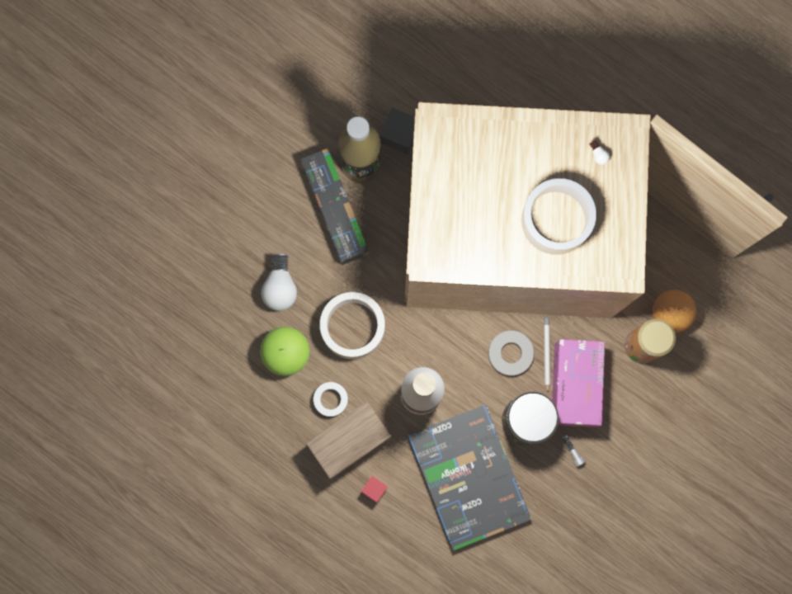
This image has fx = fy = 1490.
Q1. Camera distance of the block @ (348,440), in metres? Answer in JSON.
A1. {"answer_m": 2.2}

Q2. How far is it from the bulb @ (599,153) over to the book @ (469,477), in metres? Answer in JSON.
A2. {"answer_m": 0.5}

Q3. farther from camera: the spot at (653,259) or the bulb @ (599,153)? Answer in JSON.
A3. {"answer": "spot at (653,259)"}

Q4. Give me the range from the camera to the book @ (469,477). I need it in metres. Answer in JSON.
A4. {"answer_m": 2.2}

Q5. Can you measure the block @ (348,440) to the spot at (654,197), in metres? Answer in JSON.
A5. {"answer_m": 0.6}

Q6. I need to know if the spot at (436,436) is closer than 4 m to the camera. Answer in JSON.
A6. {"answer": true}

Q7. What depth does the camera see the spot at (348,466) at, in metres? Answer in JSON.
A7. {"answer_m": 2.2}

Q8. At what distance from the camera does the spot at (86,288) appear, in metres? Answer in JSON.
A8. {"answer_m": 2.2}

